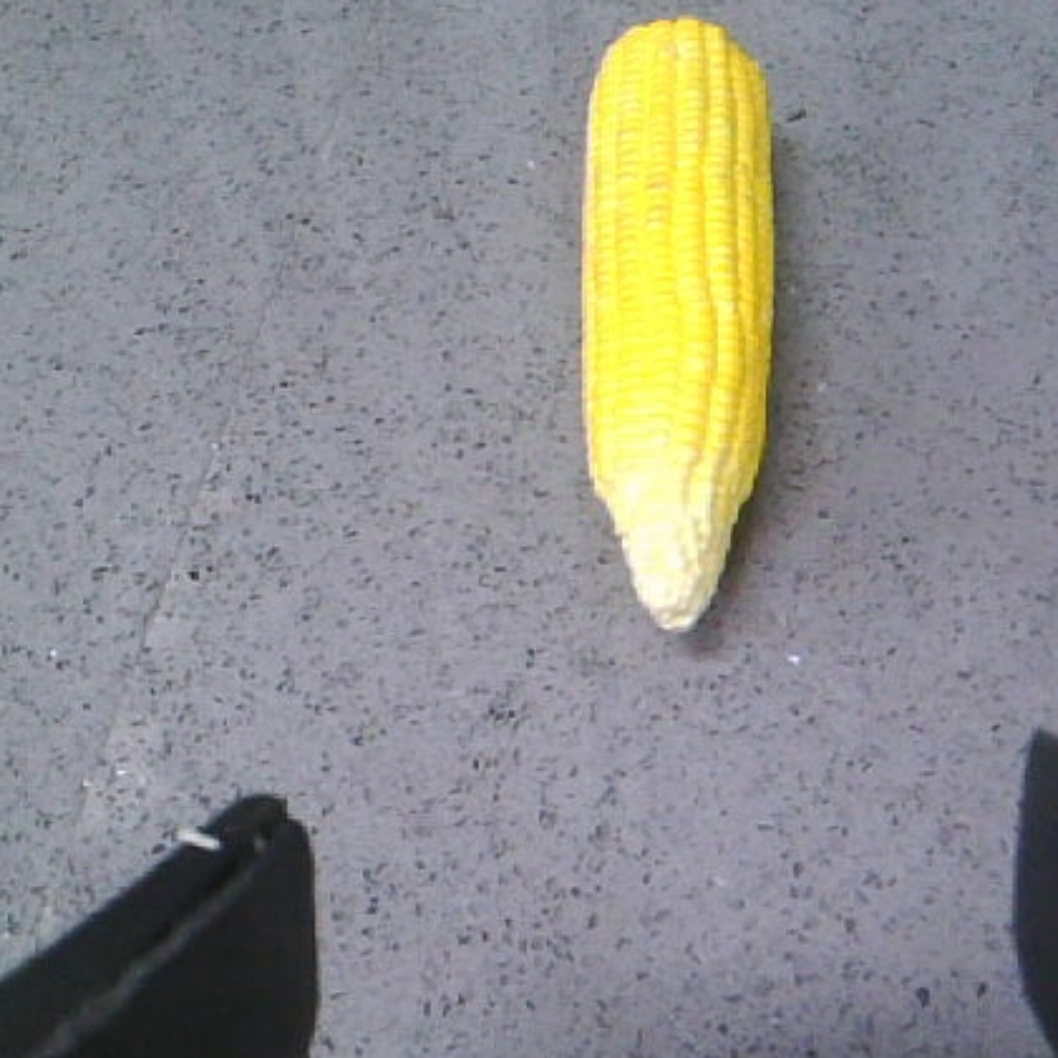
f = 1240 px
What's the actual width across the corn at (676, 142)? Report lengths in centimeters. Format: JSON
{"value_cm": 4.4}

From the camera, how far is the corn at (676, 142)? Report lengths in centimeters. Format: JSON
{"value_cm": 31.5}

